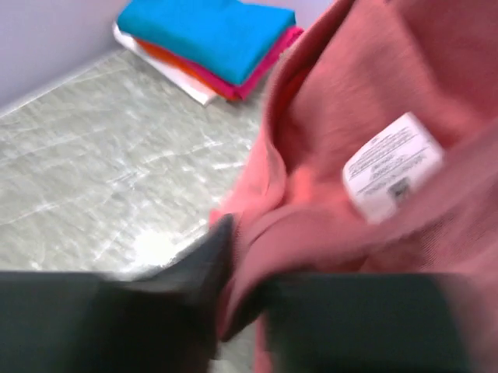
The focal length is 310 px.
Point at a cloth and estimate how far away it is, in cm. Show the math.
Location: (226, 35)
Edges: (118, 20), (269, 48)
Size in the image = √((269 − 118)² + (48 − 20)²) = 154 px
Actual size ≈ 24.7 cm
Depth = focal length × actual size ÷ size in the image = 310 × 24.7 ÷ 154 = 49.7 cm
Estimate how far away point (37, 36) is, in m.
0.491
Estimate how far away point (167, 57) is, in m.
0.520
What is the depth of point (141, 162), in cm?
44.4
